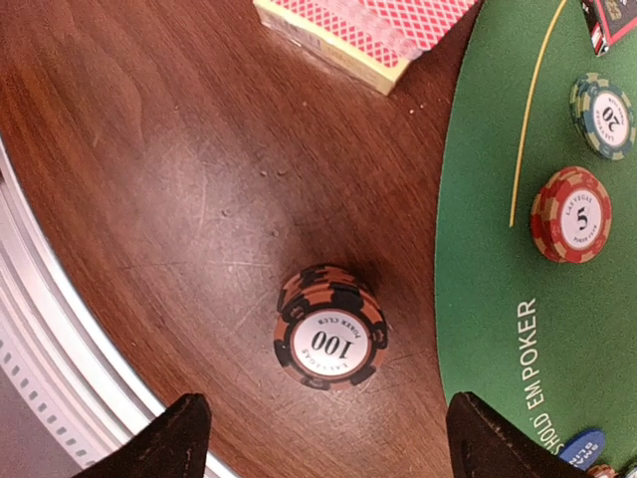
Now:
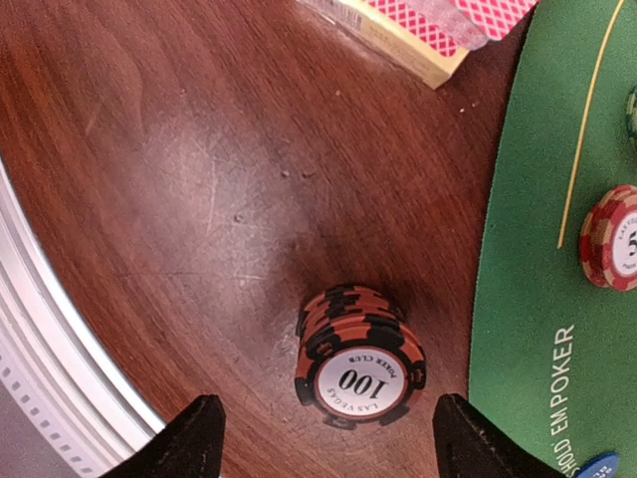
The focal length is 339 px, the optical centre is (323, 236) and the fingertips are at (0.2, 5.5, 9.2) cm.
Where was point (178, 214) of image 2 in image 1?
[175, 212]
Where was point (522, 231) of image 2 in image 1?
[472, 213]
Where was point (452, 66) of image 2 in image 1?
[395, 75]
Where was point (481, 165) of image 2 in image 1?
[431, 157]
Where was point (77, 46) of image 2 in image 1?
[82, 69]
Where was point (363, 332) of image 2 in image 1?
[328, 296]
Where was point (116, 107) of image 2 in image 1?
[120, 122]
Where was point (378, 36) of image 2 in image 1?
[335, 54]
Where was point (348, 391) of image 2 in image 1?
[319, 351]
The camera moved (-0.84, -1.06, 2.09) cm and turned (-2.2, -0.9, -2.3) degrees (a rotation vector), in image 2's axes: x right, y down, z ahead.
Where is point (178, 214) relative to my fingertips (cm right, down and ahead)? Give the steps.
In image 1: (175, 212)
Lens distortion: small
With the camera's turn undone = (175, 212) rotated by (2.2, 0.9, 2.3) degrees = (182, 193)
Parallax in y = 193 − 214 = -21 px
Pixels from centre = 193 − 236 = -43 px
Depth = (focal length × move down − pixels from centre × move ahead) ÷ parallax = (339 × (-1.06) − (-43) × 2.09) ÷ (-21) = (-359.34 − (-89.87)) ÷ (-21) = -269.47 ÷ (-21) = 12.8 cm
Right of the camera ≈ -5.8 cm
Down from the camera ≈ -0.9 cm
Offset = (right, down, depth) − fingertips = (-5.8, -0.9, 12.8) − (0.2, 5.5, 9.2) = (-6.0, -6.4, 3.6) cm
Between the fingers? no
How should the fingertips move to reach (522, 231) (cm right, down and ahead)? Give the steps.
In image 1: (472, 213)
Lens distortion: too large to triangulate
Depth by eye ≈ 11.2 cm
Right of the camera ≈ 7.5 cm
Down from the camera ≈ -0.2 cm
Offset = (right, down, depth) − fingertips = (7.5, -0.2, 11.2) − (0.2, 5.5, 9.2) = (7.3, -5.7, 2.0) cm
Between the fingers? no
